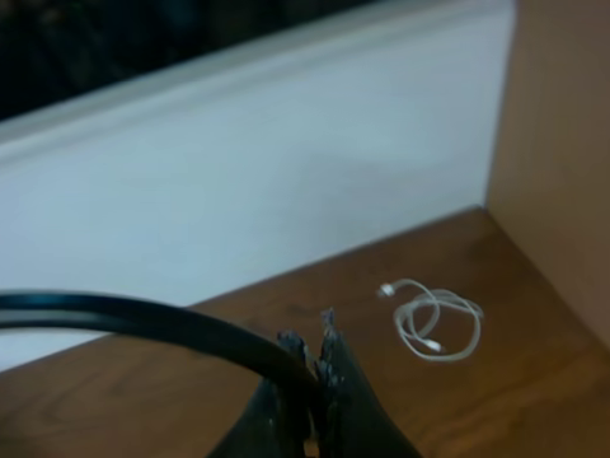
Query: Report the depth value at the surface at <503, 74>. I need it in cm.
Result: 57.2 cm.
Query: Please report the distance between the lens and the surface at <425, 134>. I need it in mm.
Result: 605 mm.
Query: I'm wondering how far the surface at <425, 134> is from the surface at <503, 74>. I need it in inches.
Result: 5.2 in.
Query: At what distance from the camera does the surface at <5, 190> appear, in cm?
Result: 47.8 cm.
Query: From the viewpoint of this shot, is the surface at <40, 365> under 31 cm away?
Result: No.
